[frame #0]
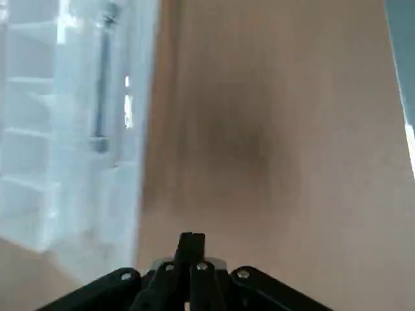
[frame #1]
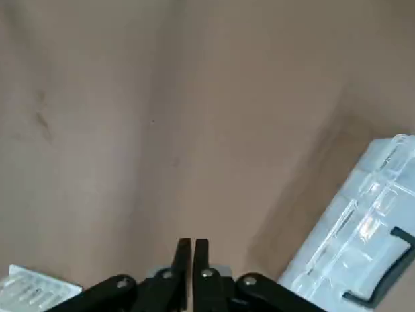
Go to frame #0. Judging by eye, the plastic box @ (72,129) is 25.7 cm from the camera.
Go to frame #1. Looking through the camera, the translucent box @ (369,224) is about 39.1 cm away.
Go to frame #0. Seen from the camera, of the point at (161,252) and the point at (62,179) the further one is the point at (161,252).
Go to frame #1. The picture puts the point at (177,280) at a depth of 11.2 cm.
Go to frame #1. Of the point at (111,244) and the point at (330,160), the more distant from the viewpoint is the point at (111,244).
